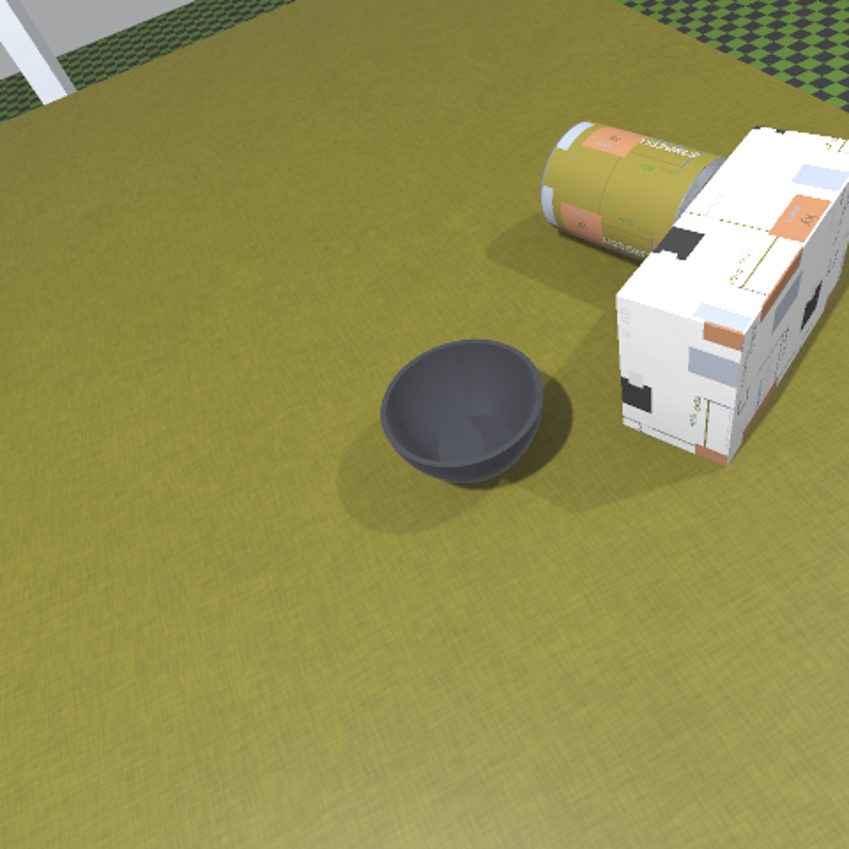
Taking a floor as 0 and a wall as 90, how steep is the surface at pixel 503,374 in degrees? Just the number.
68
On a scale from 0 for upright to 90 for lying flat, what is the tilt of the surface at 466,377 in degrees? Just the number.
26
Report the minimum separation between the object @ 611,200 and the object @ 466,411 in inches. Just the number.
5
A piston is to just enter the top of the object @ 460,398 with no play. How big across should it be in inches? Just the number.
3
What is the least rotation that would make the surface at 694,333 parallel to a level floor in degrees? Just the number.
90
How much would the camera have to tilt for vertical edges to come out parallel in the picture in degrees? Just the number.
49
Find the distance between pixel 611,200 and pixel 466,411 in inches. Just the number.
6
